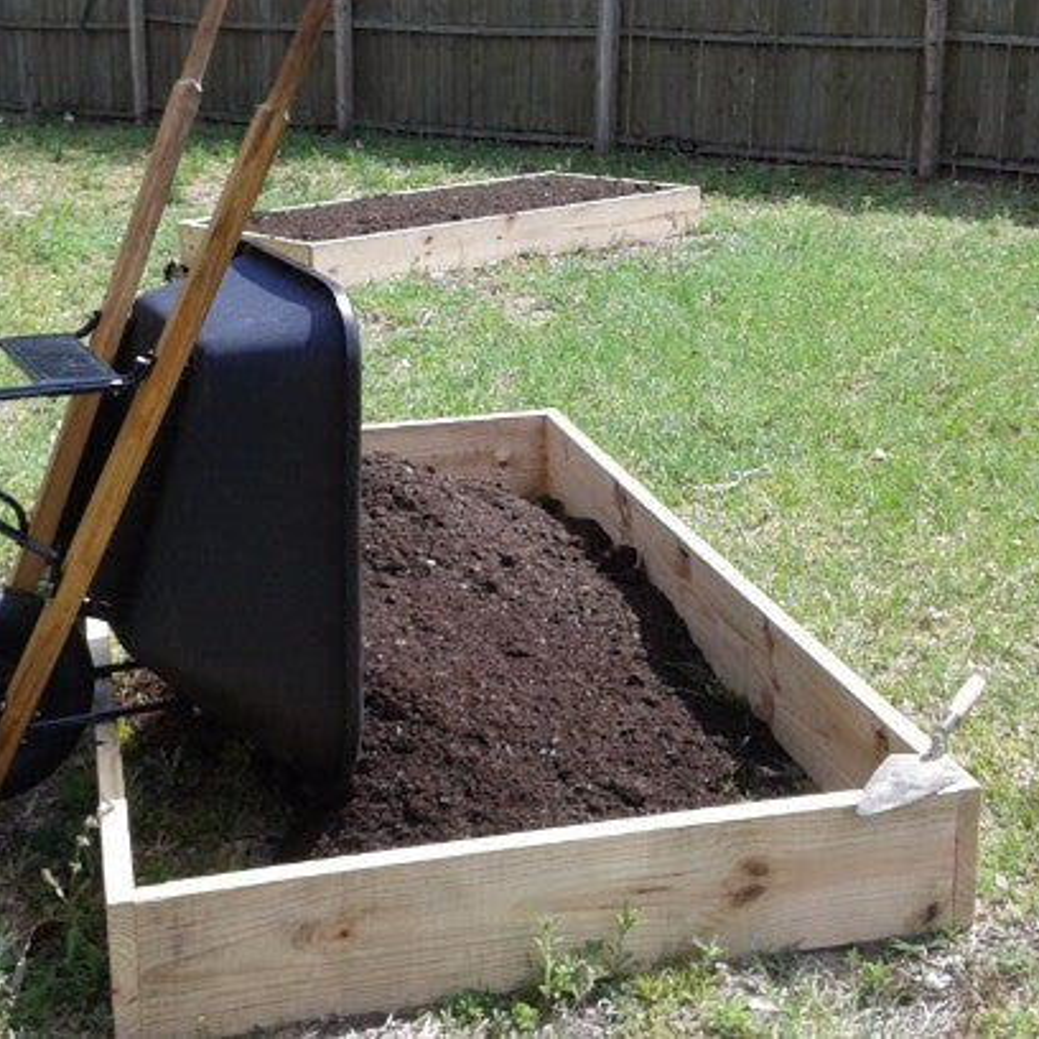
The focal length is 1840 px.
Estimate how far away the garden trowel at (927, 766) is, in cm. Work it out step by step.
Edges: (856, 810), (985, 684)
Real size ≈ 32.3 cm
Apparent size = sqrt((985 - 856)^2 + (810 - 684)^2) = 180 px
Distance from the camera = focal length * real size / apparent size = 1840 * 32.3 / 180 = 330.2 cm
